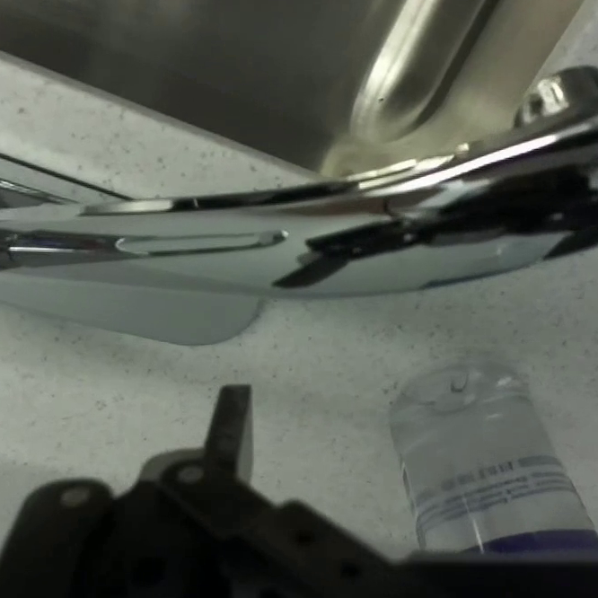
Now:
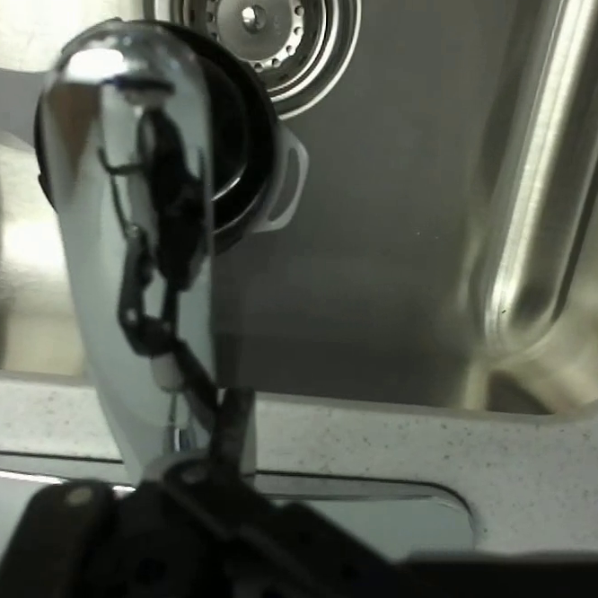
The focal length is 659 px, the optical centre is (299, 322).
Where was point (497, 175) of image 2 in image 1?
out of view
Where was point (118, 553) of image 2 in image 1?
on the gripper
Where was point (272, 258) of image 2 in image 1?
out of view
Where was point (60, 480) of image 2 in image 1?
out of view
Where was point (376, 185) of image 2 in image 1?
out of view
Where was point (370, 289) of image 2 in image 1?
[240, 29]
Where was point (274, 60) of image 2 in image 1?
out of view
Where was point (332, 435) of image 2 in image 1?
[119, 142]
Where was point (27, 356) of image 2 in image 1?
out of view
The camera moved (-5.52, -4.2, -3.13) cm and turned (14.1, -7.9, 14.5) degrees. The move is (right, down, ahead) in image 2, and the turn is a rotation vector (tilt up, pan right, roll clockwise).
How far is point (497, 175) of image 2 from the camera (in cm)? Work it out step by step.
Match in image 1: out of view, so can't triangulate
Depth ≈ 40.6 cm
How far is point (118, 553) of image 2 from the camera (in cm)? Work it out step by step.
Match in image 1: it moves with the camera, so can't triangulate
Depth ≈ 11.0 cm
